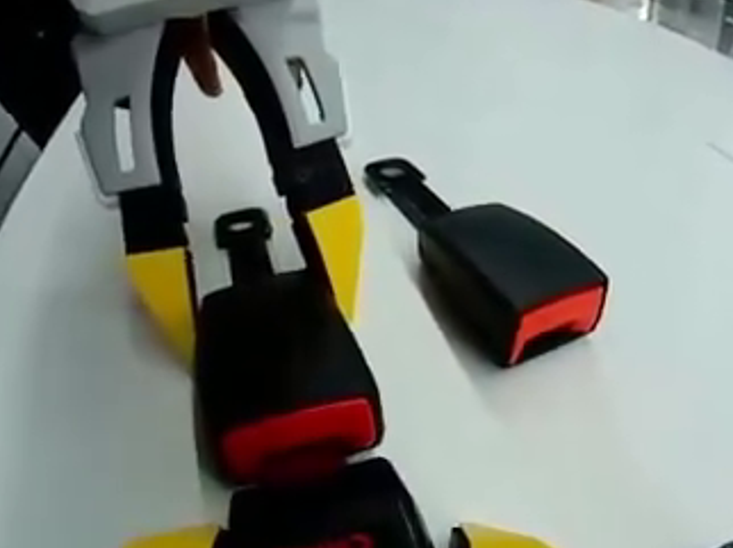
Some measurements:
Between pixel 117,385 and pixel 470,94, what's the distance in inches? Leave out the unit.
14.4

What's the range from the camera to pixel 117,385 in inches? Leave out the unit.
6.7

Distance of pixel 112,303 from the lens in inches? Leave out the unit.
8.1

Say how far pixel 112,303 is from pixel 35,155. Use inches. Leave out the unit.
11.3

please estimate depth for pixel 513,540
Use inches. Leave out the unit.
3.5

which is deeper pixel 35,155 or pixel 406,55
pixel 406,55

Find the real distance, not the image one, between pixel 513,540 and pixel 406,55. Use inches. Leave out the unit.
20.5

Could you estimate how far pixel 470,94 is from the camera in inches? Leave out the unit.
15.8

